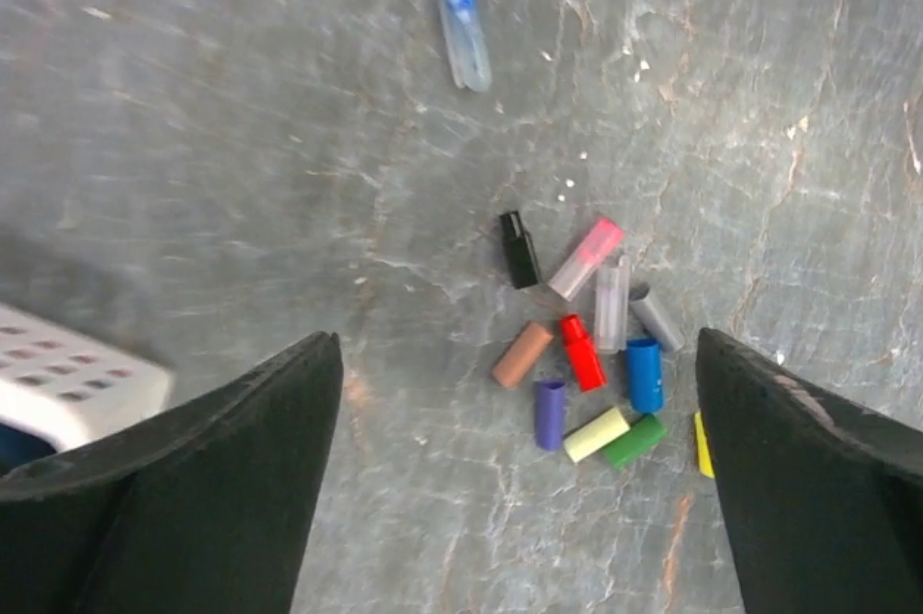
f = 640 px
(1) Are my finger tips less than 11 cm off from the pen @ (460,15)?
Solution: no
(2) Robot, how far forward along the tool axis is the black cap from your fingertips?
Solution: 10.6 cm
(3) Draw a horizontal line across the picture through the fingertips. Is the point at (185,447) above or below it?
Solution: below
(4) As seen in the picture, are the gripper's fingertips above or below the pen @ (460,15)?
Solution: below
